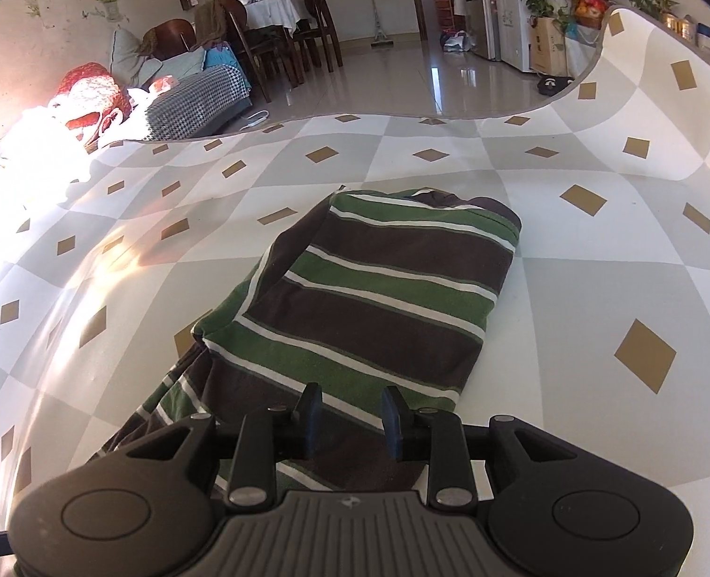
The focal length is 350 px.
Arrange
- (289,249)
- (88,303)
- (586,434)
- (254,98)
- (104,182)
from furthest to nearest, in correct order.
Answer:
(254,98) → (104,182) → (88,303) → (289,249) → (586,434)

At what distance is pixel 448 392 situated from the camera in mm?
191

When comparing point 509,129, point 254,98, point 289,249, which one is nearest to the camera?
point 289,249

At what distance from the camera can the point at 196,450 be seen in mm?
68

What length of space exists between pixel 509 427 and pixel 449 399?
0.366 ft

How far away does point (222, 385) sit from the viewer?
21.8 centimetres

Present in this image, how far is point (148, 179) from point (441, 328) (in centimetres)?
75.3

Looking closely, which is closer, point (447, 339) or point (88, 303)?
point (447, 339)

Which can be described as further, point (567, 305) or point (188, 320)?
point (188, 320)

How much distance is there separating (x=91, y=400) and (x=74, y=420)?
0.094 feet

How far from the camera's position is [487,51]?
2206 mm

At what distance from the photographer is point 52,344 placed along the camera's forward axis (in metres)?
0.348

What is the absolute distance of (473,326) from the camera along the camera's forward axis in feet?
0.692

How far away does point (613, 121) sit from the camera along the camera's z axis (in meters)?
0.435

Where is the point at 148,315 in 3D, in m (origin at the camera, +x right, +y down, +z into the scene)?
(-0.207, 0.025, 0.308)

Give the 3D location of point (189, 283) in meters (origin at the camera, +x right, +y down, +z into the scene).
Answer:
(-0.167, -0.007, 0.327)

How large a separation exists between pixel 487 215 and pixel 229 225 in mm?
314

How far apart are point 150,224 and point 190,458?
576 millimetres

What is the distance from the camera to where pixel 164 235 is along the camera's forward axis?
445 mm

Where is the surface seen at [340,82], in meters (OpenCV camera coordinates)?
(-0.100, -1.527, 2.269)

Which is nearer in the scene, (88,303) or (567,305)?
(567,305)

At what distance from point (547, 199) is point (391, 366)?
250 millimetres

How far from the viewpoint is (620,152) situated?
40.3 centimetres
